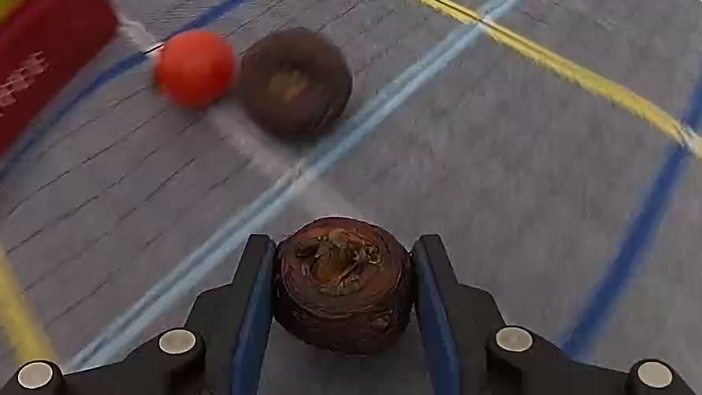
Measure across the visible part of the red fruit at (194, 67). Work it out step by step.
True span ≈ 3.1 cm
Edges: (189, 109), (199, 30)
Apparent span = √((199 − 189)² + (109 − 30)²) = 80 px
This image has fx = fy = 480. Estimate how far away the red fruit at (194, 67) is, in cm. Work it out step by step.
Depth = focal length × true span / apparent span = 480 × 3.1 / 80 = 18.6 cm
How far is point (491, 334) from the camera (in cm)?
7.9
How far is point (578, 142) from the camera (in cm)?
16.0
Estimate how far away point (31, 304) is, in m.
0.135
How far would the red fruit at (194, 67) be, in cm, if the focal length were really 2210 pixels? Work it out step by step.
Depth = focal length × true span / apparent span = 2210 × 3.1 / 80 = 85.6 cm
